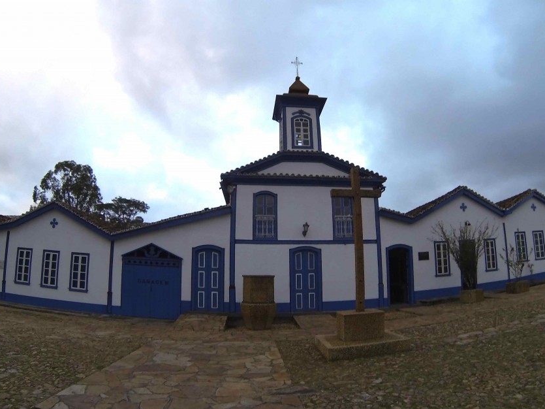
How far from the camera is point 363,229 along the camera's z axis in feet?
44.0

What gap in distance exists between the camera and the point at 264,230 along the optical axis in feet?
43.0

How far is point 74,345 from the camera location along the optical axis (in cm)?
801

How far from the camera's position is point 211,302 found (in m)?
12.5

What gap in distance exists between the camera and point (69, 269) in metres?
13.3

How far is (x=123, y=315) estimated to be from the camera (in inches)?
493

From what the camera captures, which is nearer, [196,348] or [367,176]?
[196,348]

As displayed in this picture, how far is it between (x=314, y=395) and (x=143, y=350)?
4.52m

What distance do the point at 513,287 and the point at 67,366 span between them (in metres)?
15.2

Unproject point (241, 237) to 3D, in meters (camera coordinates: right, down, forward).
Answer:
(-1.11, 1.18, 12.91)

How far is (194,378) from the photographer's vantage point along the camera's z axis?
19.9ft

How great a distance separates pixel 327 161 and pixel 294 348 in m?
8.28

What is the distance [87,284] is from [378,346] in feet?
34.8

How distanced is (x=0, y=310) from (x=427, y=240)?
50.8 feet

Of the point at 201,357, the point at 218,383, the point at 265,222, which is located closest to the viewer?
the point at 218,383

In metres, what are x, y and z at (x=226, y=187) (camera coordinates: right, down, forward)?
(-1.70, -0.64, 13.50)

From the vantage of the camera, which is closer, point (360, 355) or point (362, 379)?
point (362, 379)

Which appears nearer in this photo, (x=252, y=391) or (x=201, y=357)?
(x=252, y=391)

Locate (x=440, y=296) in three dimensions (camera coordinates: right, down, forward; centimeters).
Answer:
(659, 360, 1395)

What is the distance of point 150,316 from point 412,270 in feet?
32.0

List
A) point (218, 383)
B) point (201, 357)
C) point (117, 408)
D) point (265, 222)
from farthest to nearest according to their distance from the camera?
point (265, 222) > point (201, 357) > point (218, 383) > point (117, 408)

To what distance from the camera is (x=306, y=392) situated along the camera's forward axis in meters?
5.07

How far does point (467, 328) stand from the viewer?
317 inches
